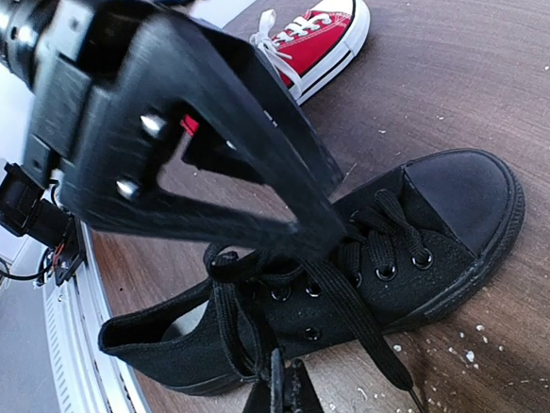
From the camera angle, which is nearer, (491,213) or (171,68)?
(171,68)

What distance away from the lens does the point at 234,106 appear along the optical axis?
7.7 centimetres

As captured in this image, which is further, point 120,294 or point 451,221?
point 120,294

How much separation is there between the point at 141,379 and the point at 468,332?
9.53 inches

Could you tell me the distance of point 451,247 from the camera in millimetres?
125

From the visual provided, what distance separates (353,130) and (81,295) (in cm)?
35.5

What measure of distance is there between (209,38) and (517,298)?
0.188m

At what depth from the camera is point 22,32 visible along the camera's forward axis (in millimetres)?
87

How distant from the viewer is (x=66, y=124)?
78mm

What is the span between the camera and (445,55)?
0.242 metres

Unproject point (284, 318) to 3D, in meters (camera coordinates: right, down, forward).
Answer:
(0.004, 0.050, 0.138)

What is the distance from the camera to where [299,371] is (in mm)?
81

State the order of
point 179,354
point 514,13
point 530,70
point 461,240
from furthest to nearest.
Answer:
point 514,13
point 530,70
point 179,354
point 461,240

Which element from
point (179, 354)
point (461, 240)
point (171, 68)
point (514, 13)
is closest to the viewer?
point (171, 68)

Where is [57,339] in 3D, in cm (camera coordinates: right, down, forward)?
(-27.2, 16.7, 31.1)

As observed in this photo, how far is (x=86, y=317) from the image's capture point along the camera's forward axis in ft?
1.002

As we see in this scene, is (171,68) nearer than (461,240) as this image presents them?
Yes

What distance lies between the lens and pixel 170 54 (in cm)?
6.9

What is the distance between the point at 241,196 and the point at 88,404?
0.256 meters

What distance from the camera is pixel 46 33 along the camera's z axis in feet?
0.284

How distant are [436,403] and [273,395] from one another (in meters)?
0.110

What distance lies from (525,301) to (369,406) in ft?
0.327

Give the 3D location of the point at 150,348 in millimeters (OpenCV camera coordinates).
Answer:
(-66, 76, 151)
